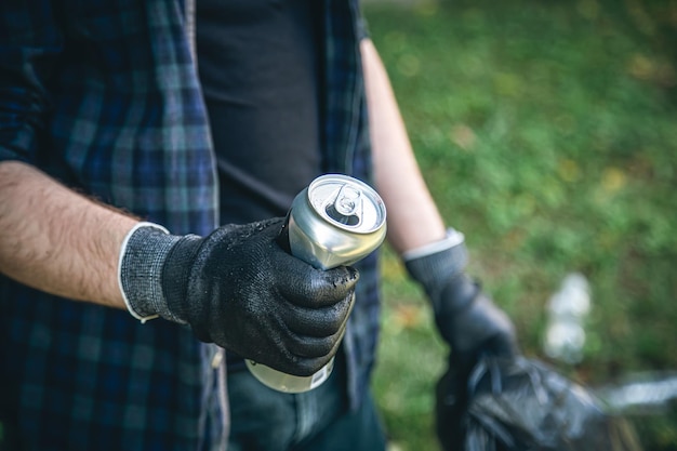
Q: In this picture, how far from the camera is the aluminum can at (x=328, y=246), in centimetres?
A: 61.6cm
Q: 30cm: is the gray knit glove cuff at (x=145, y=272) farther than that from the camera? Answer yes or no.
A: yes
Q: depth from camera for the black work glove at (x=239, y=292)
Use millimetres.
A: 655mm
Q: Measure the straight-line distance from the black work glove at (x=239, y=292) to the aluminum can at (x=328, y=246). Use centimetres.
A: 7.9cm
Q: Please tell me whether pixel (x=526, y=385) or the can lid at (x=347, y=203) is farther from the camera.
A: pixel (x=526, y=385)
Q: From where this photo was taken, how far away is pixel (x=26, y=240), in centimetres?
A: 73.8cm
